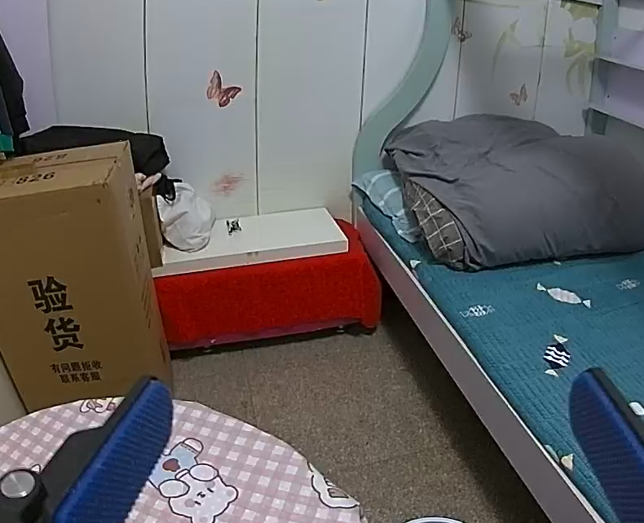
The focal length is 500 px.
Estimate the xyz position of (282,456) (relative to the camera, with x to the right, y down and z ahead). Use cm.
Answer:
(-4.8, 22.3, 54.4)

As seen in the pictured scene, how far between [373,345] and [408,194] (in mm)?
577

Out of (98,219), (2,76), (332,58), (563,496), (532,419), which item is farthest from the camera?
(332,58)

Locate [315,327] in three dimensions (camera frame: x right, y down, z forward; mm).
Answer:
(-23, 238, 1791)

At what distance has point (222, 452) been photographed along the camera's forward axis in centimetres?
54.9

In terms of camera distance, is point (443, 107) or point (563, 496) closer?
point (563, 496)

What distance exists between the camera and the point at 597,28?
5.997 ft

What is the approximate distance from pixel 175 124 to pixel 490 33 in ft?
4.16

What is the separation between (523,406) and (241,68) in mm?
1404

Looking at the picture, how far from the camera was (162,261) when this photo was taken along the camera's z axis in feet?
5.26

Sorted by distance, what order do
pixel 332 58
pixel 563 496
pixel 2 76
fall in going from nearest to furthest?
pixel 563 496, pixel 2 76, pixel 332 58

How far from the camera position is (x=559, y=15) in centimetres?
178.0

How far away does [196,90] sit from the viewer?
5.470ft

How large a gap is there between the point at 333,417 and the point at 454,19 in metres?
1.51

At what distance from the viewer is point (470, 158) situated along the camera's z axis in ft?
5.25

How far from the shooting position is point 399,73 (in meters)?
1.79

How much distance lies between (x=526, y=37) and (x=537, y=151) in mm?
637

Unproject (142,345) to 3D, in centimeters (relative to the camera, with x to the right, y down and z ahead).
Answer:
(-48.1, 22.4, 126.6)

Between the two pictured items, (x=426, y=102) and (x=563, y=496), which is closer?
(x=563, y=496)

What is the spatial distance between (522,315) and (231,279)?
90.8cm

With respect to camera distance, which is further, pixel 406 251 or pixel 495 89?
pixel 495 89

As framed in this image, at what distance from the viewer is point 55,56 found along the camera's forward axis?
1475 millimetres

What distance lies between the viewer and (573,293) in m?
1.32
